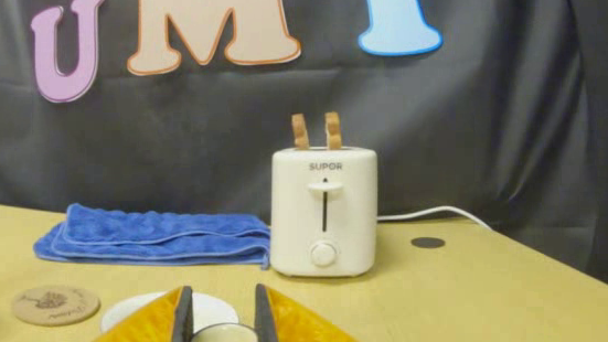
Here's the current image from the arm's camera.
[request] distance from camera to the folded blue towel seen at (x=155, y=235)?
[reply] 51.9 cm.
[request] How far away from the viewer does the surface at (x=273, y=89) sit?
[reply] 74.4 cm.
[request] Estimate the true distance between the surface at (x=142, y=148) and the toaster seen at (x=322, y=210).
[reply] 53.7 cm.
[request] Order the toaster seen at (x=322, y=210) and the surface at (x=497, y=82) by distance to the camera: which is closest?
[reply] The toaster seen at (x=322, y=210).
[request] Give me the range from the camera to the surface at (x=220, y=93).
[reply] 74.7 cm.
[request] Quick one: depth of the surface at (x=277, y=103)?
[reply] 75.0 cm.
